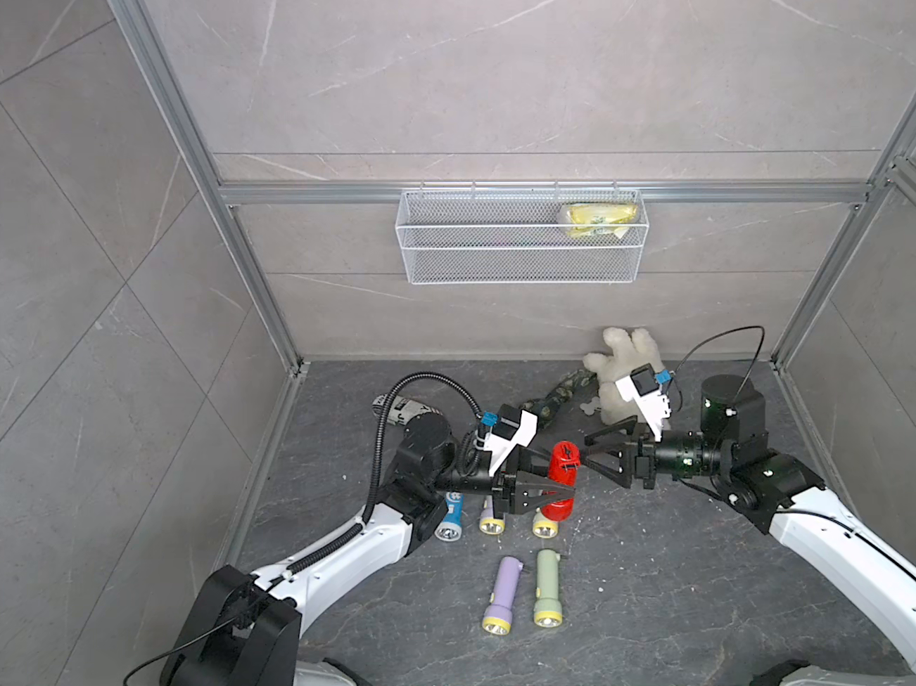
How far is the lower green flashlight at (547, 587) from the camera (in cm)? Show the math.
Physical size ≈ 12.4 cm
Edges: (547, 548), (547, 626)
Apparent size = 626 - 548 = 78 px
Focal length ≈ 510 px
Depth = focal length * physical size / apparent size = 510 * 12.4 / 78 = 81.1 cm
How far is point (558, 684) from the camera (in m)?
0.79
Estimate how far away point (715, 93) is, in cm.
82.2
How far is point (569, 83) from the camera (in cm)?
80.6
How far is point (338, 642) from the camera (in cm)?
83.3
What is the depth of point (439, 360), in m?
1.23
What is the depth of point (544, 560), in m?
0.89
